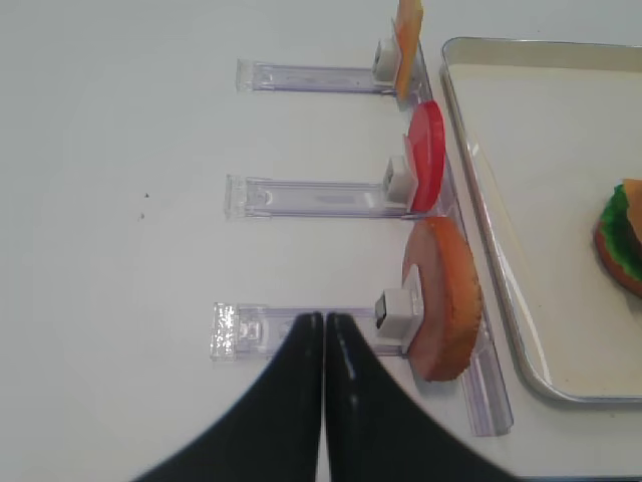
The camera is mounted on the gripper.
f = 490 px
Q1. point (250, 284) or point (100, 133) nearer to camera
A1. point (250, 284)

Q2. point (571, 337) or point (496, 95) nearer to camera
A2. point (571, 337)

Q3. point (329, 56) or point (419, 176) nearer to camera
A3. point (419, 176)

